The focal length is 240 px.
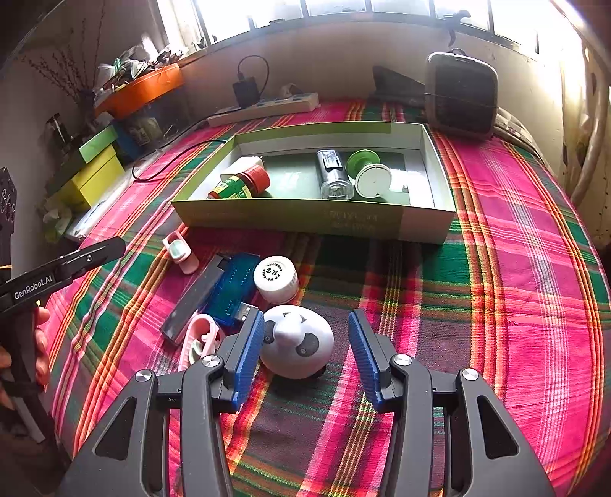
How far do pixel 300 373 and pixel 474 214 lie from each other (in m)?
0.19

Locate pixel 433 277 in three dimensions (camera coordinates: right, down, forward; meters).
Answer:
(0.088, 0.014, 0.143)

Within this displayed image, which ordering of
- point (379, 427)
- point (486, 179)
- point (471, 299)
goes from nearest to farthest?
point (379, 427), point (471, 299), point (486, 179)

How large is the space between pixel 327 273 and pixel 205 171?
0.19 metres

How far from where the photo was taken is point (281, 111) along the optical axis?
41.3cm

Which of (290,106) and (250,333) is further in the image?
(290,106)

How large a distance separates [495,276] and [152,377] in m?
0.21

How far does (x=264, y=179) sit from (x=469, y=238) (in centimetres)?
18.9

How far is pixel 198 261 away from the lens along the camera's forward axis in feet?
0.62

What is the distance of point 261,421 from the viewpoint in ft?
0.35

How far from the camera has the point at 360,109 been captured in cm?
37.6

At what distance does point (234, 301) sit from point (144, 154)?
0.63 m

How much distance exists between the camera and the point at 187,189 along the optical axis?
0.22 m

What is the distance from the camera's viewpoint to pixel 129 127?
0.45m

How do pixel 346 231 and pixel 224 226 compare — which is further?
pixel 224 226

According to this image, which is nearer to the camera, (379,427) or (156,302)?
(379,427)

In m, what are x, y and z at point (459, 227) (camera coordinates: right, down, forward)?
(0.129, -0.024, 0.164)

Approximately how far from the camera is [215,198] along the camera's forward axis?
0.19m

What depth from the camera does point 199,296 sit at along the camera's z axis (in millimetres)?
157

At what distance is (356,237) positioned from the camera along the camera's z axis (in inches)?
6.93

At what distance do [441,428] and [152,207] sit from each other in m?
0.39

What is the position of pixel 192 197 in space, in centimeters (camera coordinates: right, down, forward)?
(-11.9, -6.3, 22.5)

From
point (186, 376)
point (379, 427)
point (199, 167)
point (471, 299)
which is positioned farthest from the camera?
point (199, 167)
